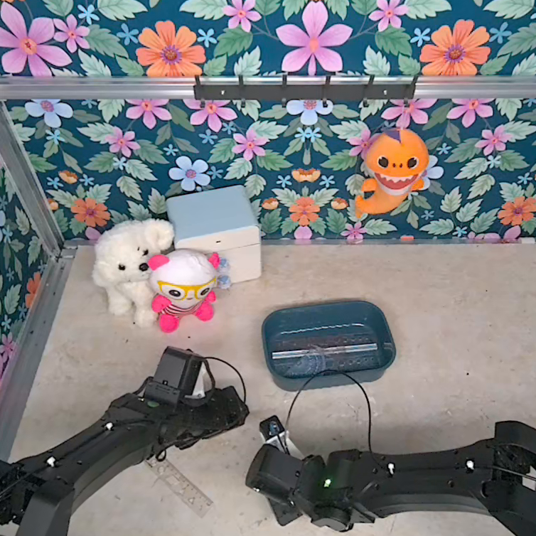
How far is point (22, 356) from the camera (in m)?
1.09
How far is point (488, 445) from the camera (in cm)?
50.9
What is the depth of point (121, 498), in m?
0.86
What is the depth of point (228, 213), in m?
1.08
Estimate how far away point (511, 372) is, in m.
1.01
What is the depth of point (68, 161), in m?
1.10
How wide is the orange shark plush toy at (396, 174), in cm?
11.2
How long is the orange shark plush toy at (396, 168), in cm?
17.5
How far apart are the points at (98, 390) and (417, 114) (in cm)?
81.6
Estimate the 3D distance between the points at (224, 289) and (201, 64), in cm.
45.1
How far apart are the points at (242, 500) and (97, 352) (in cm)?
41.8
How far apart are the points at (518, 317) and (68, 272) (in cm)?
99.5
